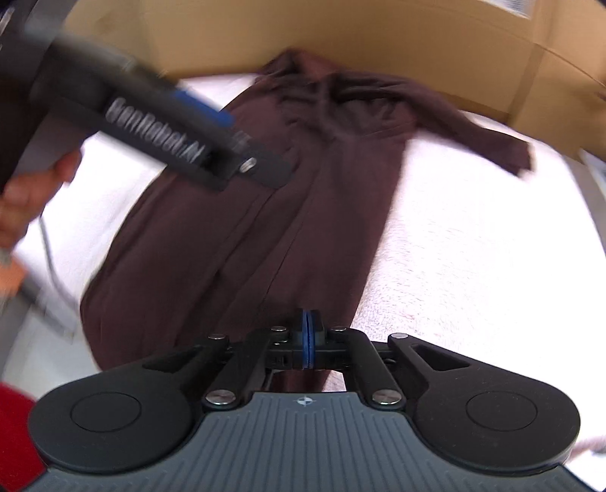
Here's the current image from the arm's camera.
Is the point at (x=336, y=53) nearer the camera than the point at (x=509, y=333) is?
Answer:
no
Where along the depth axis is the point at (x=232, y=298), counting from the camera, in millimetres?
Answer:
175mm
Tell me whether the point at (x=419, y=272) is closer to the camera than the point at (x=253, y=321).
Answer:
no
